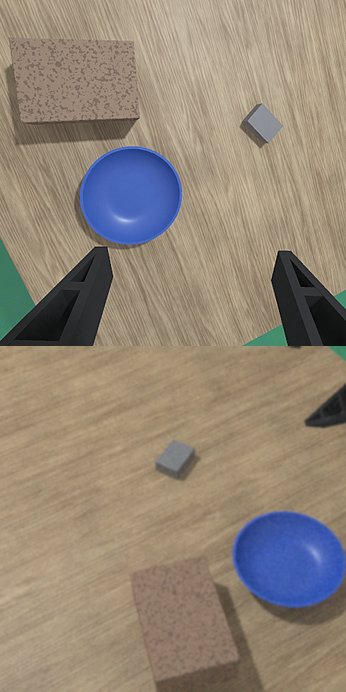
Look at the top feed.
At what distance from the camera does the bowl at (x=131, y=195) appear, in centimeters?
35.2 centimeters
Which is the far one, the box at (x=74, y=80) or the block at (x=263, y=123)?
The block
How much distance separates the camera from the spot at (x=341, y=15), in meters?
0.382 meters
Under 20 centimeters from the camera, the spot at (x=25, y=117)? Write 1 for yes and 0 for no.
0
